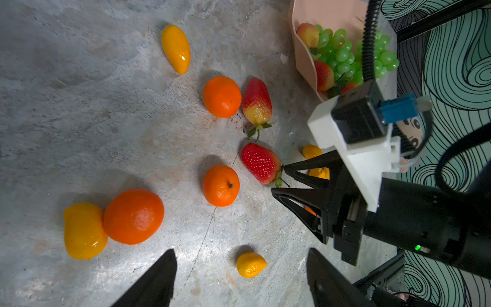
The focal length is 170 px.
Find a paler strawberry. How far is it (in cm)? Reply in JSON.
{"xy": [256, 101], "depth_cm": 20.3}
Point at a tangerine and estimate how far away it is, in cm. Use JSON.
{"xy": [133, 214], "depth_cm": 13.3}
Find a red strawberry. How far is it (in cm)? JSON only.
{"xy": [324, 72], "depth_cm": 27.4}
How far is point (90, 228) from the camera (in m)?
0.125
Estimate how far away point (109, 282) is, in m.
0.148
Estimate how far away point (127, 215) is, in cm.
13.1
